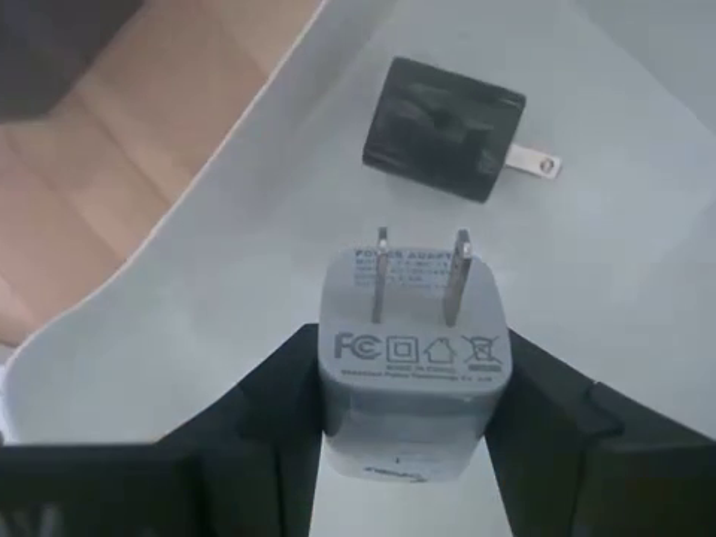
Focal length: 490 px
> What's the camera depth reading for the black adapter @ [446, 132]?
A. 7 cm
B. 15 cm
B
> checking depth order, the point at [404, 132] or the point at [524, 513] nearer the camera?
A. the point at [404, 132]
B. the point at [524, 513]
B
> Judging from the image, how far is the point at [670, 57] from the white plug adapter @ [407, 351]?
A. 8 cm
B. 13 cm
B
